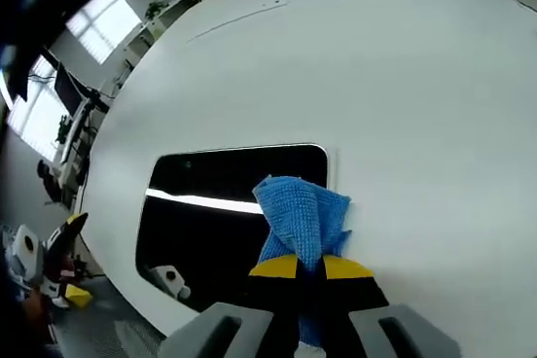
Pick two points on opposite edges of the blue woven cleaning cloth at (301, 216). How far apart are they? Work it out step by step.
Physical size ~ 4.4 cm
Edge pixels: (301, 180), (301, 262)
Size in the image = 262 - 180 = 82 px
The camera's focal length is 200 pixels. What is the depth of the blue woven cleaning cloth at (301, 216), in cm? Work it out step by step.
Distance from the camera = focal length * physical size / size in the image = 200 * 4.4 / 82 = 10.7 cm
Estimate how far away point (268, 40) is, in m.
0.28
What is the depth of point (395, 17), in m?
0.23
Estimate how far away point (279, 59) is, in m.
0.24
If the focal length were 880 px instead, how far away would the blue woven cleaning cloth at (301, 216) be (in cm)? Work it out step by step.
Distance from the camera = focal length * physical size / size in the image = 880 * 4.4 / 82 = 47.2 cm
